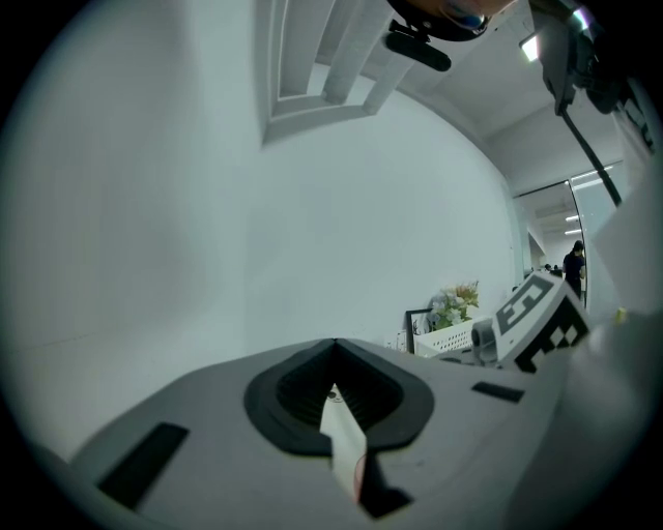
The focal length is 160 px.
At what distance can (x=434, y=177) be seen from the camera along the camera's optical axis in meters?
0.769

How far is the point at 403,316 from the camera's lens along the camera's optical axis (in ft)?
2.029

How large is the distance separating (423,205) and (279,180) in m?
0.692

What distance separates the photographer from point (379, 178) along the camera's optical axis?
2.128 ft

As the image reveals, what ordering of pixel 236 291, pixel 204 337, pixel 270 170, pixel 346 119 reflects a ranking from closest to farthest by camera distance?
pixel 204 337
pixel 236 291
pixel 270 170
pixel 346 119

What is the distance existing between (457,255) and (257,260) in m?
1.008

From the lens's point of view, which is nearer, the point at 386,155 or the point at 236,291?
the point at 236,291

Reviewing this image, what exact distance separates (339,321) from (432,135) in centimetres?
139.3

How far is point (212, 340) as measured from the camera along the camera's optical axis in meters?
0.258

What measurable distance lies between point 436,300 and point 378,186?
1.922 feet

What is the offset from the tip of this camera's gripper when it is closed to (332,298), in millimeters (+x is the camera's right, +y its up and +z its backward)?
(-3, -73, -439)

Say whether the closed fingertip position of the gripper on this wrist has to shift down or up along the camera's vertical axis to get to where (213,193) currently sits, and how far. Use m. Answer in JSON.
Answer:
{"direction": "up", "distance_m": 0.193}

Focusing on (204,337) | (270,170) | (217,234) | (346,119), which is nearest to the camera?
(204,337)

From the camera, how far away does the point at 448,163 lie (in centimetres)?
84.1

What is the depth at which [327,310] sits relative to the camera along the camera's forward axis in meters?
0.541

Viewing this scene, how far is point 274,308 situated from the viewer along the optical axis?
496 millimetres

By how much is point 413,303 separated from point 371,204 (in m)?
0.474

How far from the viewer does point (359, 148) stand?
0.633 metres

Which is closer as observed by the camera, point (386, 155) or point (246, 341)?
point (246, 341)

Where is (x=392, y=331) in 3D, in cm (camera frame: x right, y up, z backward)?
(25.4, -28.5, -59.5)

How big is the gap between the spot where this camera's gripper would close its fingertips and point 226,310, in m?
0.360

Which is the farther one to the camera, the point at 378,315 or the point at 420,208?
the point at 420,208

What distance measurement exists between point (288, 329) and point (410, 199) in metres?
0.787

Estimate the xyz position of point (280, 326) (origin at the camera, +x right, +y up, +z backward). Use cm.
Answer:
(-17.0, -21.5, -49.5)

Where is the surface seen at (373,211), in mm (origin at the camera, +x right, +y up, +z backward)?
(179, 216, -625)

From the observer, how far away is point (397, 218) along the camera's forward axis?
2.154ft

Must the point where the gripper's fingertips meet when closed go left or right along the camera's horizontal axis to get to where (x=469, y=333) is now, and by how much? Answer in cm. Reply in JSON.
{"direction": "right", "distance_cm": 42.5}
